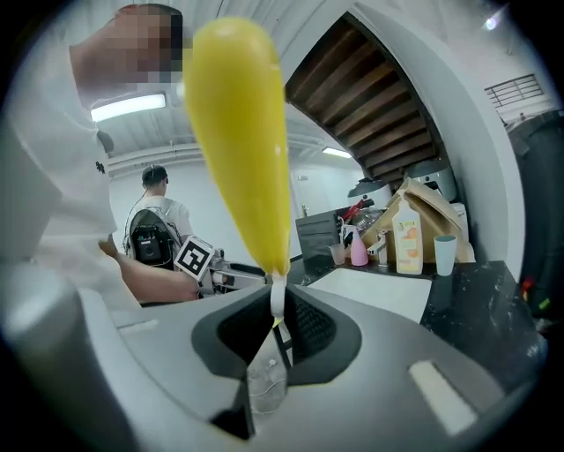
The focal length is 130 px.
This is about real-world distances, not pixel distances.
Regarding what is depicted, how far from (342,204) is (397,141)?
7.446ft

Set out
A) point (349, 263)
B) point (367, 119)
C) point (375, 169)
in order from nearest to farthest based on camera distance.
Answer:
point (349, 263), point (367, 119), point (375, 169)

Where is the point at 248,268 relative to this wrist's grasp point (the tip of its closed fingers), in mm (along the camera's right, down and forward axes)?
(-73, 58, 188)

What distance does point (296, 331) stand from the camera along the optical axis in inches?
3.21

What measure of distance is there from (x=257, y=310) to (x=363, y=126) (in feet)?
7.709

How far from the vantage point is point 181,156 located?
1.792 meters

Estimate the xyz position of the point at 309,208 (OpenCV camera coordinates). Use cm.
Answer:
(64.6, -28.5, 310.4)

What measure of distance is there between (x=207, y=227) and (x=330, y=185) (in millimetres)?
3120

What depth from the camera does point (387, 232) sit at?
48.5cm

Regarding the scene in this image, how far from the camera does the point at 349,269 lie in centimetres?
60.2

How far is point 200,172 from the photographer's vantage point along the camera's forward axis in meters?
2.109

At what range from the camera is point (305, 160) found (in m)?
3.219

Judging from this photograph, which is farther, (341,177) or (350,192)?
(341,177)

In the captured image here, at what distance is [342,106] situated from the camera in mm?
1307

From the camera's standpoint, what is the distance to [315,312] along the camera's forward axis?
6.7cm

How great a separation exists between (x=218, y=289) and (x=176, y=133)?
2.524 metres

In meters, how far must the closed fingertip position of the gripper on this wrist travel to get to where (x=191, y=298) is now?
0.257

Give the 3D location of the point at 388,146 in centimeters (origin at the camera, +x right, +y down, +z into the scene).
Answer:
(165.3, -115.3, 160.3)

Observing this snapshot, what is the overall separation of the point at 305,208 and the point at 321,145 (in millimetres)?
1487

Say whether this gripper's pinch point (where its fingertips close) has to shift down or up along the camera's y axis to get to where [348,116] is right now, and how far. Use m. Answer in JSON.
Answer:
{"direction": "up", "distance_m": 1.519}

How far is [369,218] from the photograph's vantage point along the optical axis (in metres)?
0.791

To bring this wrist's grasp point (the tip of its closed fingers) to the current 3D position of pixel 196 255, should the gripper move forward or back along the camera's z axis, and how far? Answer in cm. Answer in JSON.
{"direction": "forward", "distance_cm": 12.3}

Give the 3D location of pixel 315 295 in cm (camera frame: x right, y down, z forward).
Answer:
(2.3, 5.0, 8.2)

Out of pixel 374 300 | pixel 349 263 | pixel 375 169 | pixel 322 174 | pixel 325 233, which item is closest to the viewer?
pixel 374 300

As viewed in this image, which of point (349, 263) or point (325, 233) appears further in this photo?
point (325, 233)

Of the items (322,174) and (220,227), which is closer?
(220,227)

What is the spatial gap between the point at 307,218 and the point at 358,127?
5.353 feet
